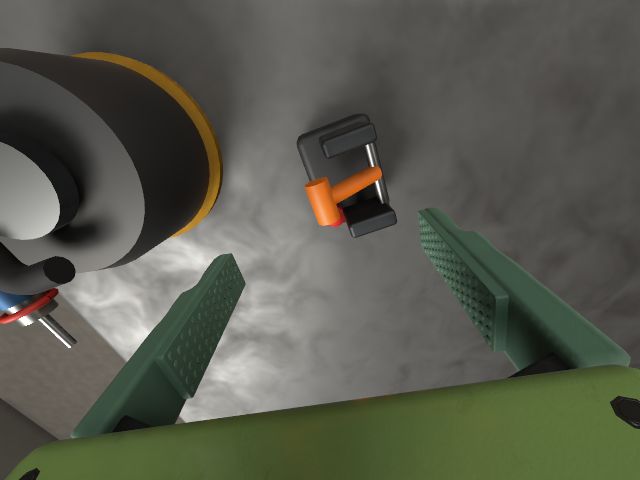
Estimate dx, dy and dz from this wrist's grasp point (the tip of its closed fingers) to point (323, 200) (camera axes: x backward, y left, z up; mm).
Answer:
(-24, 1, 31)

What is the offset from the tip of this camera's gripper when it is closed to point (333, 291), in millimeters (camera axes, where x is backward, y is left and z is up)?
(-162, -13, -54)

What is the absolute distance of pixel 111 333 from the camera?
1.039 feet

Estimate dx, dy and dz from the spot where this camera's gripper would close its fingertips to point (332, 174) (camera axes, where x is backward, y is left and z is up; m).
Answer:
(-0.068, -0.007, 0.058)

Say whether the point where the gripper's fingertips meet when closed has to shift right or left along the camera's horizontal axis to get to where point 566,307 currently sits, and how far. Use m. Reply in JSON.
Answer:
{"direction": "right", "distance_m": 0.056}

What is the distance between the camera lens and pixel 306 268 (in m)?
0.293

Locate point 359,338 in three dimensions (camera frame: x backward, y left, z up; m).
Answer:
(-0.341, -0.051, -0.127)

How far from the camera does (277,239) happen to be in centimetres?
27.6

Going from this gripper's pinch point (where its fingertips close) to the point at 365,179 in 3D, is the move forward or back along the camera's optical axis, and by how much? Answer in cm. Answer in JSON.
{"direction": "forward", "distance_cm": 3.9}

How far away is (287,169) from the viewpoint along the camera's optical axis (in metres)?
0.246

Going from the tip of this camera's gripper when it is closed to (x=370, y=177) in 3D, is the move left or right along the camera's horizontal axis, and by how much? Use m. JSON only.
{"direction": "right", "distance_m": 0.033}

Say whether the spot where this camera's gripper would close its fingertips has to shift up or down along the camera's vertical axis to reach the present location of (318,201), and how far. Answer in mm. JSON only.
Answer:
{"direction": "up", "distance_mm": 30}

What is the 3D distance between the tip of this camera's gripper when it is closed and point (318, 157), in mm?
94

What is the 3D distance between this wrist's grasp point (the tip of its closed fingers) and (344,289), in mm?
171

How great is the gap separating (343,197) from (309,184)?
0.99 inches

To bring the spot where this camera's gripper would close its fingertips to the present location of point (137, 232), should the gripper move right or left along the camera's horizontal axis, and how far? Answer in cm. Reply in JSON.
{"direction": "left", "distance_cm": 11.4}

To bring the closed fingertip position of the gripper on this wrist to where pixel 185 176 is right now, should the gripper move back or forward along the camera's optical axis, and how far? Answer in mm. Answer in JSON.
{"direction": "forward", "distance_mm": 39}

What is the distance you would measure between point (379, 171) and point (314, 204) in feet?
0.184

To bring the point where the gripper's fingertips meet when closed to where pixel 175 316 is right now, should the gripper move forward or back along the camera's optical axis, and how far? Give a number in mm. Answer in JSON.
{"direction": "back", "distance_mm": 43}
